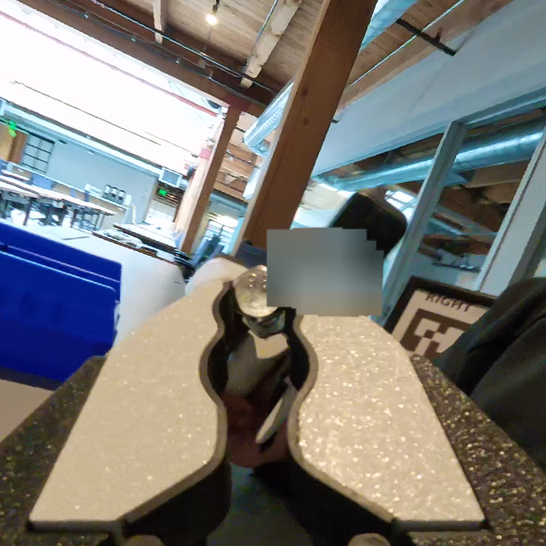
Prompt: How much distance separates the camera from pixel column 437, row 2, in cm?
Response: I'd say 364.9 cm.

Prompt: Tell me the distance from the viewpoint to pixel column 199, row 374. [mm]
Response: It's about 88 mm away.

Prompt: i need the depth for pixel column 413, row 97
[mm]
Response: About 3960 mm from the camera.

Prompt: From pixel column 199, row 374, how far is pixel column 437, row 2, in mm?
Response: Approximately 4310 mm.

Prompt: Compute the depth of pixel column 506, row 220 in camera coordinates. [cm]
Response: Somewhere near 235.7 cm.

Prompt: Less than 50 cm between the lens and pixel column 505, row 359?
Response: yes

